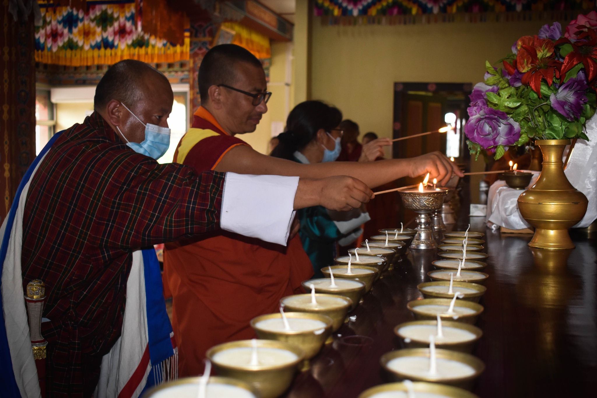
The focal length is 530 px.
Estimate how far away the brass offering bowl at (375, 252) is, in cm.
138.0
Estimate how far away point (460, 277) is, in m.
1.13
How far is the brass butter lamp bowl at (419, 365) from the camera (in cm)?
67.2
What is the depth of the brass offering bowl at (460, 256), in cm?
141.6
